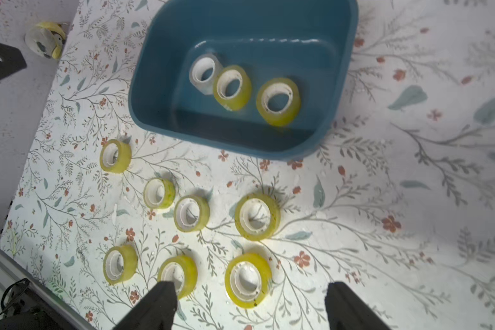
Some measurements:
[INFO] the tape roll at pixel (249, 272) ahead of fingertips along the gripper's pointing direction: 106 millimetres
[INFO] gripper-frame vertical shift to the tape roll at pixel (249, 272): 111 millimetres down
